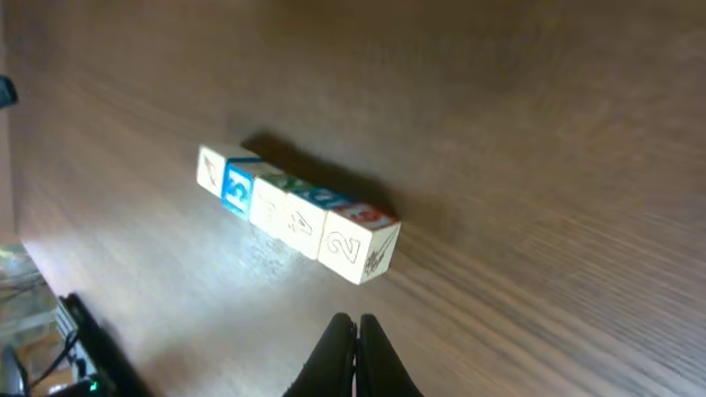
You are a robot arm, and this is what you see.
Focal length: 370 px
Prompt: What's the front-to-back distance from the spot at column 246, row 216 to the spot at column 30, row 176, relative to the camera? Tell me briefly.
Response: Something like 0.423 metres.

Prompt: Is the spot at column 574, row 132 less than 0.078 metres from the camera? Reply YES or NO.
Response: NO

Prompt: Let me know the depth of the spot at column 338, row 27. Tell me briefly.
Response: About 0.212 metres from the camera.

